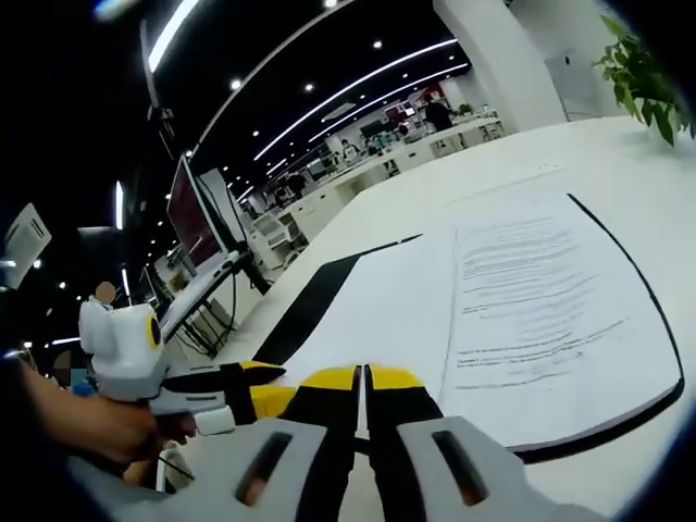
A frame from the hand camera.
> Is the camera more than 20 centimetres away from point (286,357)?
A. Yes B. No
A
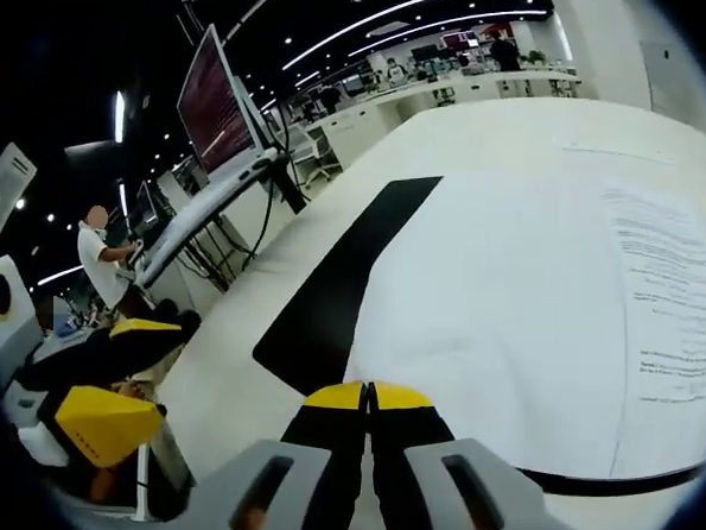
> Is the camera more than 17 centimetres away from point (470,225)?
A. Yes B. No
A
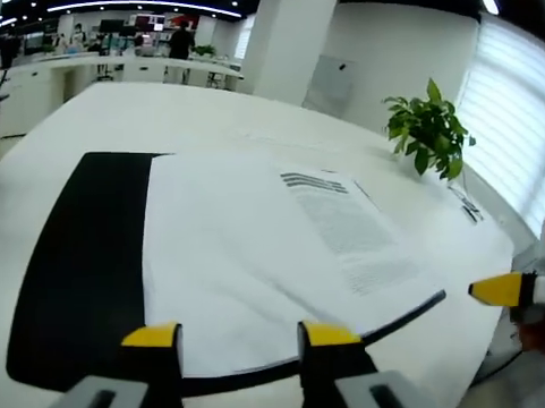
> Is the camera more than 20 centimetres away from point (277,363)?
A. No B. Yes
A
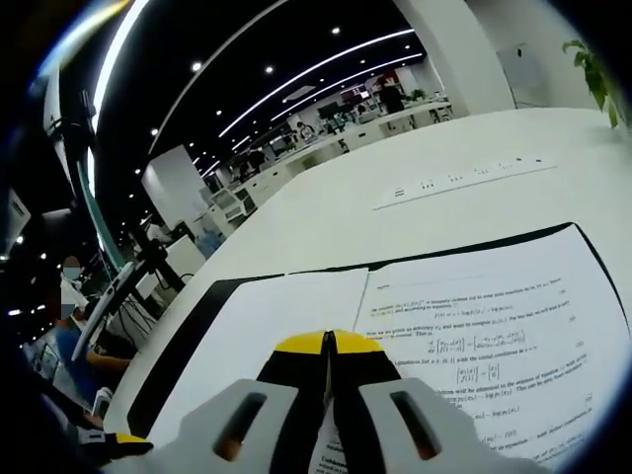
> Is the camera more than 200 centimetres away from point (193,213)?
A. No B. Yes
B
